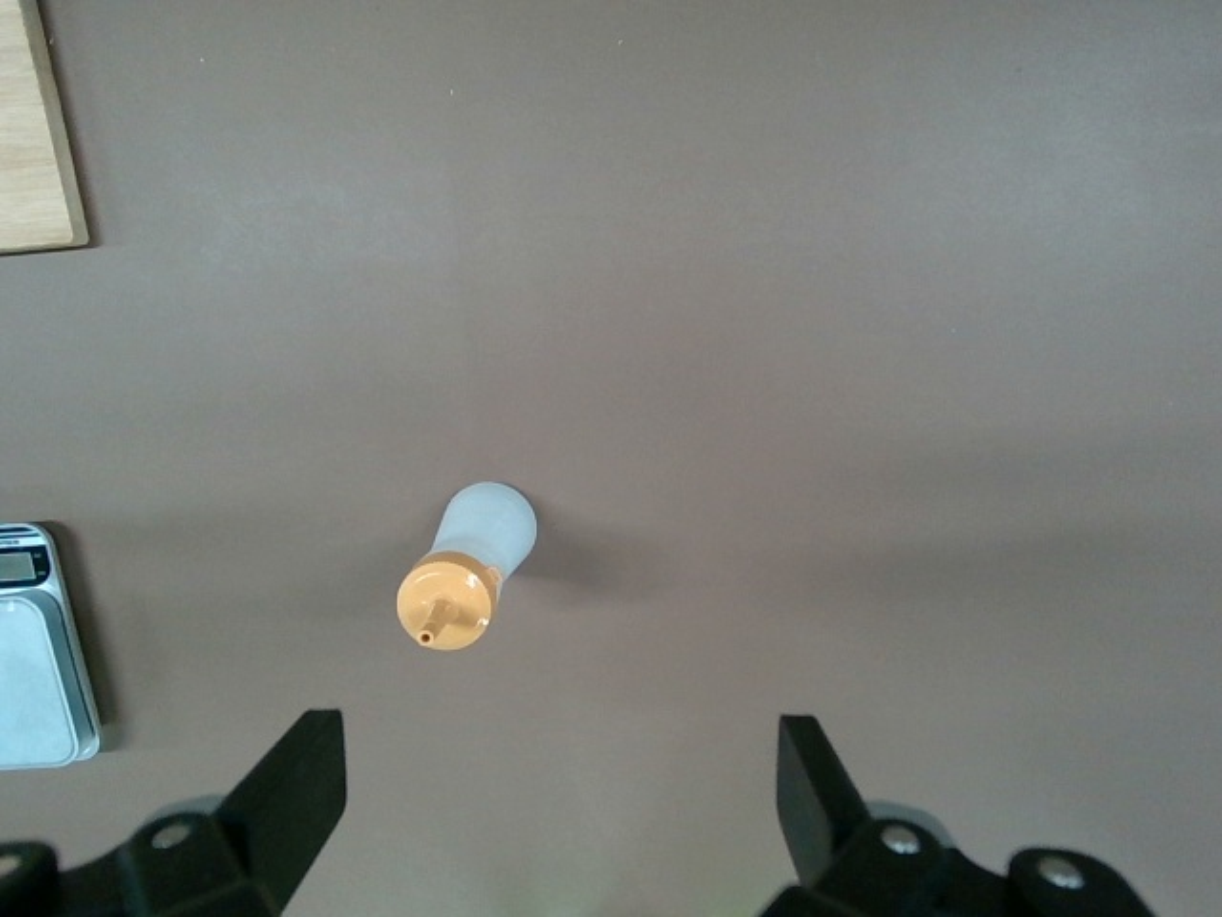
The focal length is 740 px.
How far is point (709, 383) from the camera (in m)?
0.53
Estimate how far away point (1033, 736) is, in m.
0.58
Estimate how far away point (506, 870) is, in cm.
63.0
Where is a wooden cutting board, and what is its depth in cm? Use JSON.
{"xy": [41, 199], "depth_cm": 51.2}
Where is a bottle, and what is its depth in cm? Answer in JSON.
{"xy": [485, 533], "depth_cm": 47.1}
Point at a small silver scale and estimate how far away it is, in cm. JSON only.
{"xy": [48, 715], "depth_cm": 57.8}
